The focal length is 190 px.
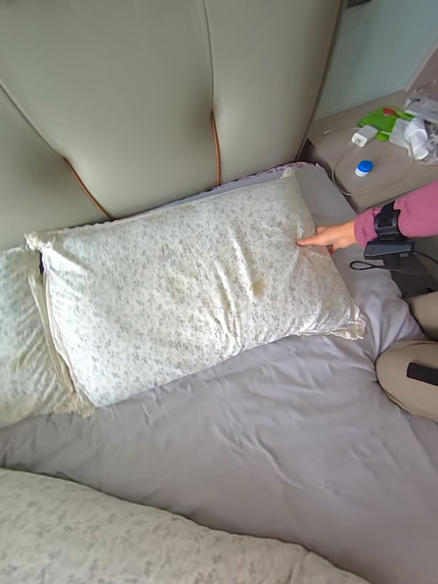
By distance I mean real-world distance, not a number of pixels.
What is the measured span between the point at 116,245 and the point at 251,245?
349 mm

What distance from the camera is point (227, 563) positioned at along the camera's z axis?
1.091ft

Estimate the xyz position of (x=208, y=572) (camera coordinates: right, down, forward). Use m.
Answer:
(-0.018, 0.468, 0.323)

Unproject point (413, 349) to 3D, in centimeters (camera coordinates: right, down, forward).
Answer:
(45.9, 13.6, 45.9)

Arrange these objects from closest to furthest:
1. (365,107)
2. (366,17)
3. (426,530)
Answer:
(426,530) → (366,17) → (365,107)

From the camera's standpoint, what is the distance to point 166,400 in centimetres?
47.7

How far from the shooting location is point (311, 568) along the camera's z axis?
34.5cm

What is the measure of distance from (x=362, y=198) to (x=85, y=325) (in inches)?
35.44

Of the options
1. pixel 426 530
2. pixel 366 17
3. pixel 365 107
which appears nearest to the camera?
pixel 426 530

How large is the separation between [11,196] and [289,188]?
67.6 cm

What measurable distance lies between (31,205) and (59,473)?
0.613 metres

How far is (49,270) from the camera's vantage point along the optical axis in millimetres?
505

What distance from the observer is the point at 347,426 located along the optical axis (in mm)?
441

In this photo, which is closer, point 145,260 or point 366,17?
point 145,260

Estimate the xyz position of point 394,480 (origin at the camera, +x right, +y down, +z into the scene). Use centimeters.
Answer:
(36.3, 38.8, 40.0)

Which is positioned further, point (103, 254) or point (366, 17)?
point (366, 17)

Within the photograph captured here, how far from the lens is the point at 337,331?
0.507 metres

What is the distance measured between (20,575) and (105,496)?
12.6cm

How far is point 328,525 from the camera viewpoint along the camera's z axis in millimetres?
395

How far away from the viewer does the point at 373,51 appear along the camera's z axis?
65.2cm

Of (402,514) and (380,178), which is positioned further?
(380,178)

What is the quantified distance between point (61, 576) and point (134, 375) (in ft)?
0.982

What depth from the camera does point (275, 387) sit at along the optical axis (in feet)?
1.556
